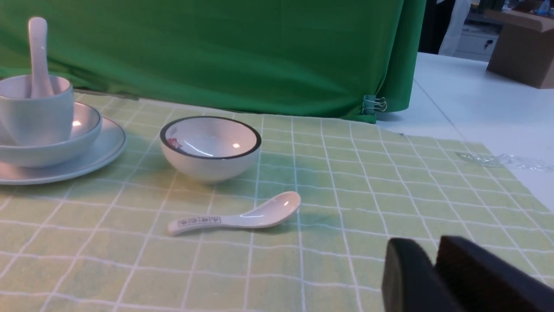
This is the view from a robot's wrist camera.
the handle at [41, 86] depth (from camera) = 40.4 cm
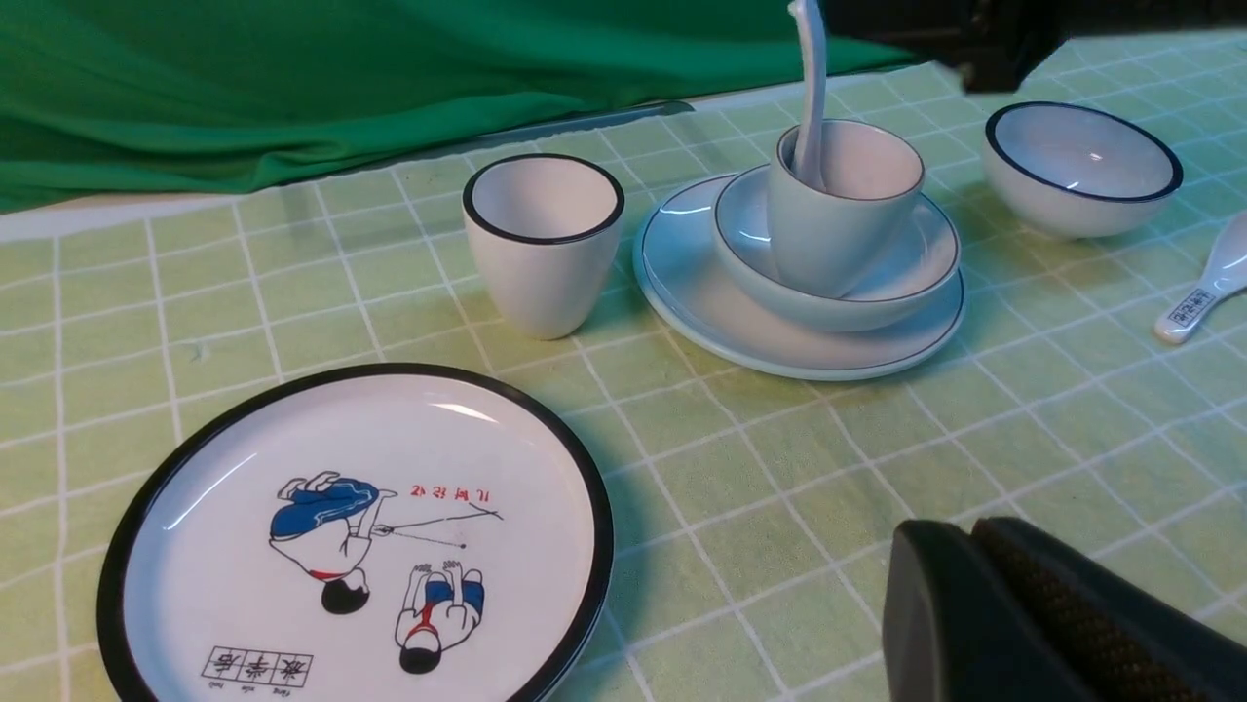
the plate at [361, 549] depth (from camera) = 35.4 cm
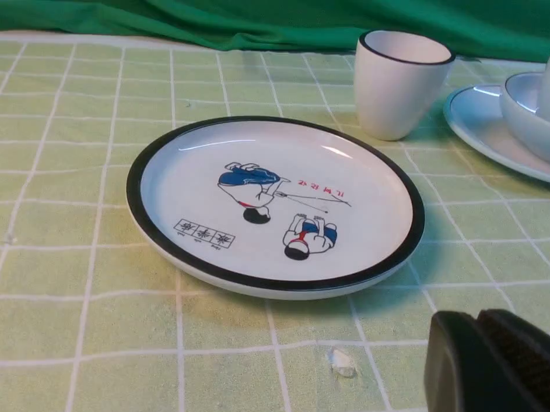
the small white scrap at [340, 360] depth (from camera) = 26.3 cm
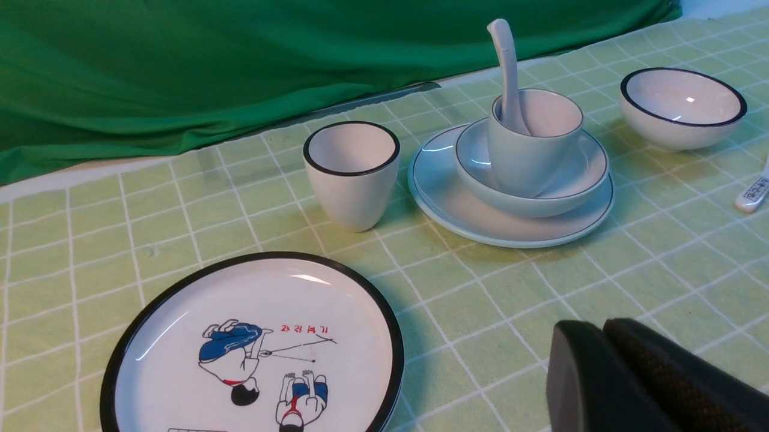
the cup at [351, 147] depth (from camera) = 45.3 cm
